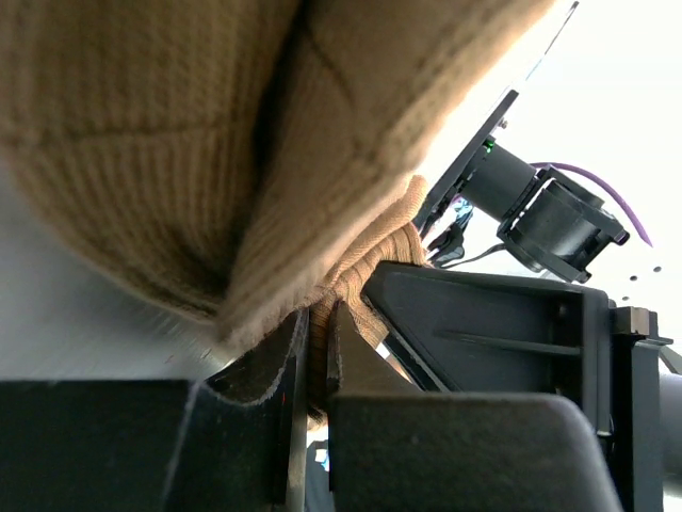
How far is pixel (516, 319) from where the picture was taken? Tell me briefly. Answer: Around 15.6 cm.
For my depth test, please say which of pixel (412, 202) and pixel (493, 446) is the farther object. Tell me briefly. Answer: Pixel (412, 202) is farther.
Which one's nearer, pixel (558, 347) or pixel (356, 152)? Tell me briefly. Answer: I'd say pixel (356, 152).
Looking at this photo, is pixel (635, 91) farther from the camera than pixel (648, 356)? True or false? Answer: True.
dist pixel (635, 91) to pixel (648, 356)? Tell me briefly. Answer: Straight line: 55.6 cm.
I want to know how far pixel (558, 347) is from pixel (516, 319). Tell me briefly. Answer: roughly 1.7 cm
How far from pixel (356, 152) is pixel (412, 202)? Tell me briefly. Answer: Estimated: 7.1 cm.
